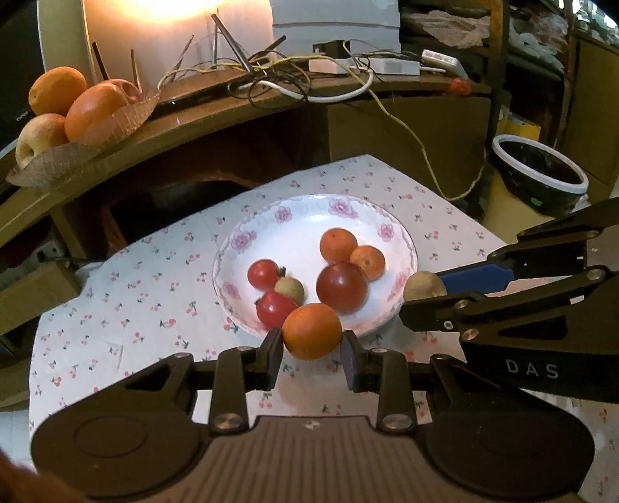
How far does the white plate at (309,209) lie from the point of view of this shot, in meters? Around 0.315 m.
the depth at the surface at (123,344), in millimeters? Approximately 237 mm.
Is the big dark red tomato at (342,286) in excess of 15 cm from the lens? yes
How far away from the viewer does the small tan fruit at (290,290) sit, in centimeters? Looks like 23.6 cm.
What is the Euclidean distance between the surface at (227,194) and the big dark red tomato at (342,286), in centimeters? roughly 29.3 cm
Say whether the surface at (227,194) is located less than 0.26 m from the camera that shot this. no
